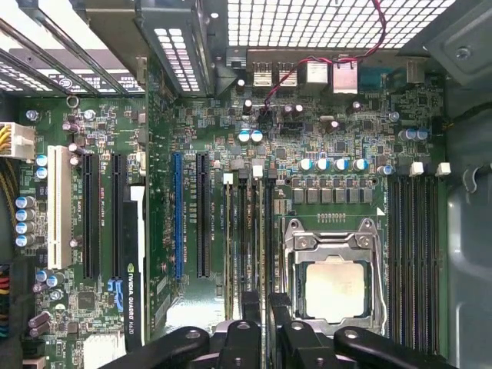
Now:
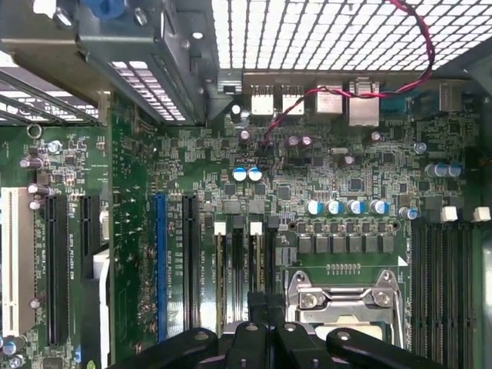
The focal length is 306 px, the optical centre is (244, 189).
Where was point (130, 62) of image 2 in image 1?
[169, 29]
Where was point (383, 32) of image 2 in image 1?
[354, 12]
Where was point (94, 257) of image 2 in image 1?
[131, 187]
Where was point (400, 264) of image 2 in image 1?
[378, 213]
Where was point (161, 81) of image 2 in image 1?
[188, 47]
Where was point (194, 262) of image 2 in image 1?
[206, 210]
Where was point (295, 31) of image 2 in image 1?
[288, 12]
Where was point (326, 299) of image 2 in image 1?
[316, 242]
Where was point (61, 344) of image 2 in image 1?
[95, 278]
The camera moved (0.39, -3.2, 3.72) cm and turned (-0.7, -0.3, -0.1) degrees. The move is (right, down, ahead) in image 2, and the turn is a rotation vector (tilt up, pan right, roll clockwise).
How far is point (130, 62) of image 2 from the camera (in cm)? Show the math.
Match in image 1: (169, 29)
Lens distortion: small
With the camera's turn undone = (169, 29) rotated by (0.7, 0.3, 0.1) degrees = (170, 24)
Shift in x = 170 − 130 = 40 px
Pixels from centre = 170 − 244 = -74 px
Depth = (focal length × move right − pixels from centre × move ahead) / shift = (306 × 0.39 − (-74) × 3.72) / 40 = (119.34 − (-275.28)) / 40 = 394.62 / 40 = 9.9 cm
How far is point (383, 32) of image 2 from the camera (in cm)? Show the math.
Match in image 1: (354, 12)
Lens distortion: small
With the camera's turn undone = (354, 12) rotated by (0.7, 0.3, 0.1) degrees = (357, 7)
Shift in x = 357 − 383 = -26 px
Pixels from centre = 357 − 244 = 113 px
Depth = (focal length × move right − pixels from centre × move ahead) / shift = (306 × 0.39 − 113 × 3.72) / (-26) = (119.34 − 420.36) / (-26) = -301.02 / (-26) = 11.6 cm
